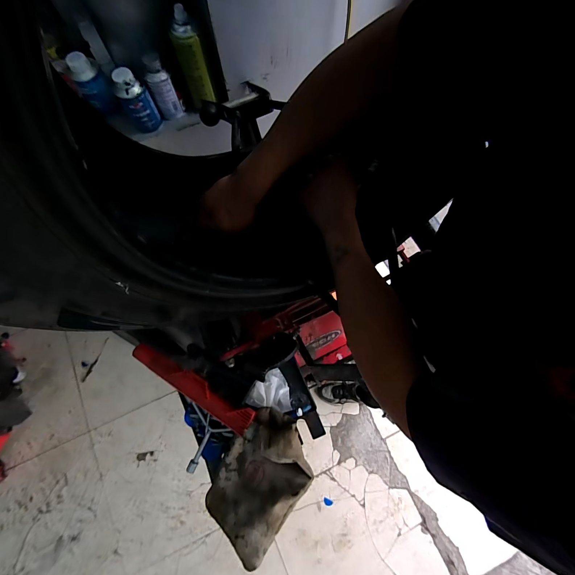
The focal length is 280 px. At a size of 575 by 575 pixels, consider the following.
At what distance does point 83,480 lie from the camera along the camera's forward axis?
1.243 m

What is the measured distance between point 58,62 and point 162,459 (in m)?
1.446

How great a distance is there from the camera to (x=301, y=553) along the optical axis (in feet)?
3.843

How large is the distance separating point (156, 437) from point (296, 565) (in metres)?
0.798

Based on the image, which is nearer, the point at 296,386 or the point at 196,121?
the point at 296,386

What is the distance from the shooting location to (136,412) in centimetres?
131.6

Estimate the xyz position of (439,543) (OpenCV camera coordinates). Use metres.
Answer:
(0.637, 1.070, 1.177)

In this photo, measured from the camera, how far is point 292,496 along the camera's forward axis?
0.457 m

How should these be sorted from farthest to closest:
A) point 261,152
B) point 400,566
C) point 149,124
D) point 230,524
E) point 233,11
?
point 400,566 > point 149,124 > point 233,11 > point 230,524 > point 261,152

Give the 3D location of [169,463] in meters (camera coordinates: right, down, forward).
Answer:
(-0.537, 0.798, 1.280)

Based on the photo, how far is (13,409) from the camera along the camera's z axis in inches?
43.40

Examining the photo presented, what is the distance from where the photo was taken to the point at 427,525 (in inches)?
47.28

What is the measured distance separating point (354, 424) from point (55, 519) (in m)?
1.368

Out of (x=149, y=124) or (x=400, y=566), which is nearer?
(x=149, y=124)

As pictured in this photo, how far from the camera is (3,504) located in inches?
47.97

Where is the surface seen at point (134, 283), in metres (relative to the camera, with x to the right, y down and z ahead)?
(-0.123, -0.003, 0.228)

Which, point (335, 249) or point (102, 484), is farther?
point (102, 484)

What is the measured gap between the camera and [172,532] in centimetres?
119.9

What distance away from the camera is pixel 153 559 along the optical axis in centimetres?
118.4

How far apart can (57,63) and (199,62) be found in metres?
0.361

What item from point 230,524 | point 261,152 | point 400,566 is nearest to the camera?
point 261,152

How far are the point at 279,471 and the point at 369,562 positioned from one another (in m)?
1.148

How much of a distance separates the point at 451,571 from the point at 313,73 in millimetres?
1772
